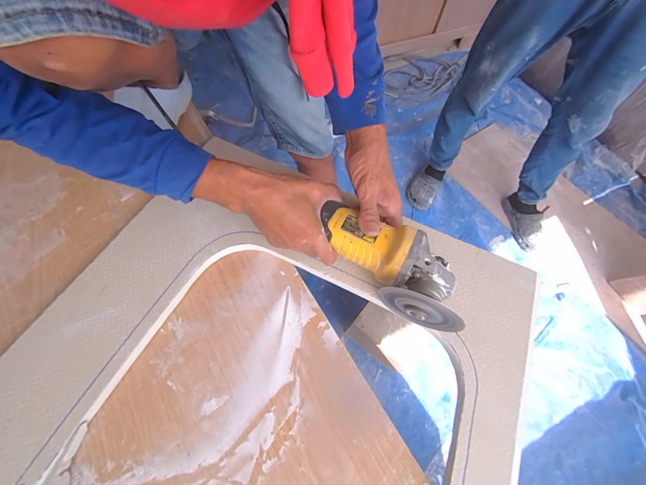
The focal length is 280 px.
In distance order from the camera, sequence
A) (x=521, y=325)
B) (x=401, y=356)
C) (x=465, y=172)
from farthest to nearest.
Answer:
(x=465, y=172)
(x=401, y=356)
(x=521, y=325)

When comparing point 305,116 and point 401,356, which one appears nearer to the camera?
point 305,116

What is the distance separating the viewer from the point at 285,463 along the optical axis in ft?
1.03

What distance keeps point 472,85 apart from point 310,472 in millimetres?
1016

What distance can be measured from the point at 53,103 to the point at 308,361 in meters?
0.38

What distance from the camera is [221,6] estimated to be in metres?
0.15

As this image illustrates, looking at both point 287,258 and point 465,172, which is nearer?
point 287,258

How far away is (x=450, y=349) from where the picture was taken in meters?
0.37

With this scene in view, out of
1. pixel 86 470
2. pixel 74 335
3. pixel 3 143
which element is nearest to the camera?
pixel 86 470

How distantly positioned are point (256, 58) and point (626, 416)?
1.52 metres

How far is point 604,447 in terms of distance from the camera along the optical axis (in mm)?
905

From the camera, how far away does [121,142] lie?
283mm

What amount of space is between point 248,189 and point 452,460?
0.38 m

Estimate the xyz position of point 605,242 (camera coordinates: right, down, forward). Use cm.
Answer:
(124.6, 0.1, 122.5)

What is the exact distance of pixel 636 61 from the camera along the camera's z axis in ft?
2.12

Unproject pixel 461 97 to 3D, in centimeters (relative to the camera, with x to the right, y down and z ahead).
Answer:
(45.4, -47.4, 90.8)

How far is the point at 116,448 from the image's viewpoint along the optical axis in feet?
1.02

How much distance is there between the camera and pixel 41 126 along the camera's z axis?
26.2 cm

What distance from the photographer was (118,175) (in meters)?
0.30

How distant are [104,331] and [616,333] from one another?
1.58m

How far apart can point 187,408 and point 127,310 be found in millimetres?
147

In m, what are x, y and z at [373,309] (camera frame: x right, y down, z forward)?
(0.148, 0.197, 0.820)

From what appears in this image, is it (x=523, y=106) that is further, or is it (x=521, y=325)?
(x=523, y=106)
